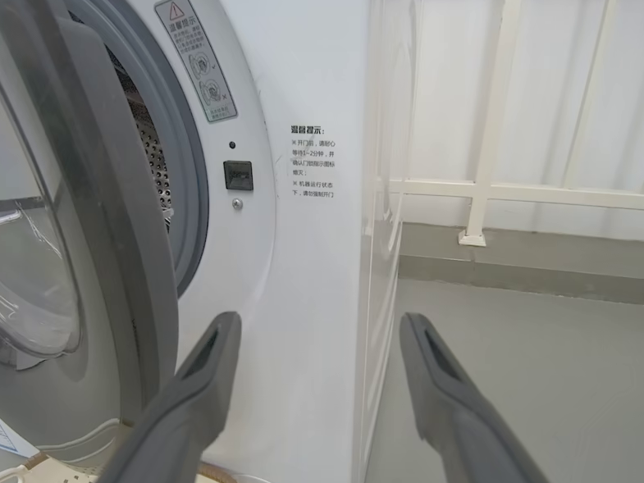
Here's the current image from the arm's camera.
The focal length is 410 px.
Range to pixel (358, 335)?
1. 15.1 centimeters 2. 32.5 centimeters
2. 32.5 centimeters
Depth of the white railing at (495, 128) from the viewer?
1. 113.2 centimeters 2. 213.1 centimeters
1. 113.2 centimeters
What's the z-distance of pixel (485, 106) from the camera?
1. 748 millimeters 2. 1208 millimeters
2. 1208 millimeters
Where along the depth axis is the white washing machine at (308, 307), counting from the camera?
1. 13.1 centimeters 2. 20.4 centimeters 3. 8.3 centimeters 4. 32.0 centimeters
4. 32.0 centimeters
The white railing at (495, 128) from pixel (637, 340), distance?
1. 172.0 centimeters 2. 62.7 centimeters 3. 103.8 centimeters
2. 62.7 centimeters
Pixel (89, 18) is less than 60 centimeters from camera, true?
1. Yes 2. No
1. Yes
